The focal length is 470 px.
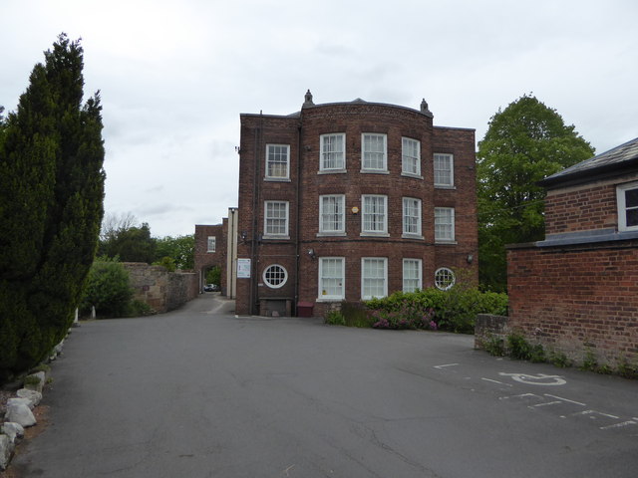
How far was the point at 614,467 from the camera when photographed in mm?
4184

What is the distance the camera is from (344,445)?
473 cm

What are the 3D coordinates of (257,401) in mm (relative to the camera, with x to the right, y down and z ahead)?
(-839, 2231, 6438)

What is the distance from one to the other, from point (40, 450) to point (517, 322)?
8.67 meters

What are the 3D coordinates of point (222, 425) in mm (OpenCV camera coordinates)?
(-1107, 2150, 5410)

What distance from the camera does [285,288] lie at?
76.9 feet

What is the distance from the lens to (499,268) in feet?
102

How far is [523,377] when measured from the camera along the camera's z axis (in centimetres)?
795

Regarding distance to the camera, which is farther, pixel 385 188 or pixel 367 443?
pixel 385 188

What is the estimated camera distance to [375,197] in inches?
888

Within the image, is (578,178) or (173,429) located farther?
(578,178)

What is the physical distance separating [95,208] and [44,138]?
1.20 metres

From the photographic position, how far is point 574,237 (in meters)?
9.77

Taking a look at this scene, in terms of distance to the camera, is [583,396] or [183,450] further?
[583,396]

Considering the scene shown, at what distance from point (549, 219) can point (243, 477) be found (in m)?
8.79

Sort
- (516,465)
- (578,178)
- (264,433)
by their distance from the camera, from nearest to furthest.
(516,465) < (264,433) < (578,178)

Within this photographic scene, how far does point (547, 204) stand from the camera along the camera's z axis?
10.4 m

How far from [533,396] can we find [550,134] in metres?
27.7

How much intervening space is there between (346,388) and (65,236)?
467 centimetres

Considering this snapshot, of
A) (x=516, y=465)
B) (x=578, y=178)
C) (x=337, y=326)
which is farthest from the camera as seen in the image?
(x=337, y=326)

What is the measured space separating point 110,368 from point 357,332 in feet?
28.7

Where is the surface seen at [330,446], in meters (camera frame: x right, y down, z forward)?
(0.11, 2.08, 4.71)

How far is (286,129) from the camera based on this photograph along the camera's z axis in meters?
24.1
